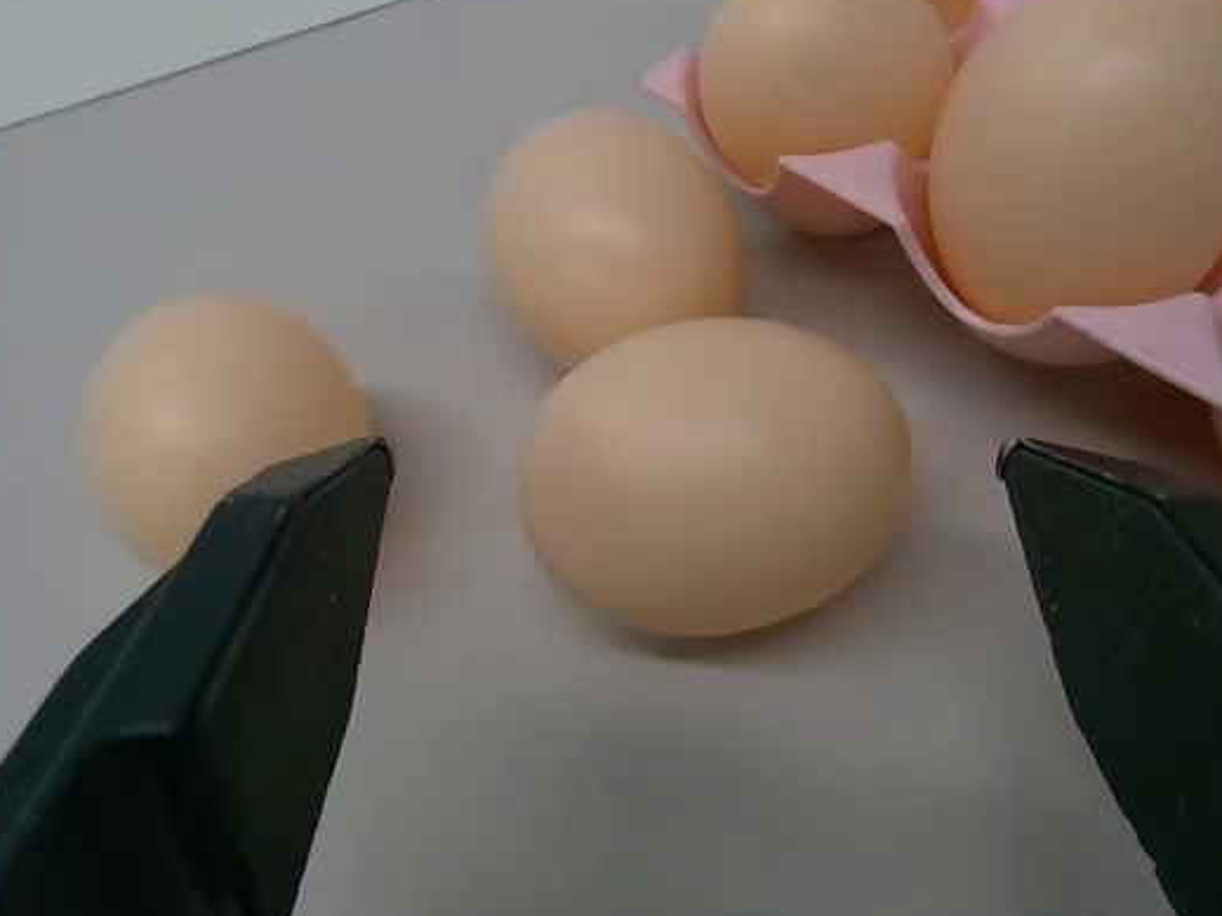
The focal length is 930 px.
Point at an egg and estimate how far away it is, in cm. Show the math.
Position in the image: (716, 467)
Opposite edges: (521, 476), (910, 476)
Size in the image = 910 - 521 = 389 px
Actual size ~ 4.6 cm
Depth = focal length * actual size / size in the image = 930 * 4.6 / 389 = 11.0 cm
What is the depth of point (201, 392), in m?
0.117
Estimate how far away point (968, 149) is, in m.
0.116
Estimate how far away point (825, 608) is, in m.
0.119
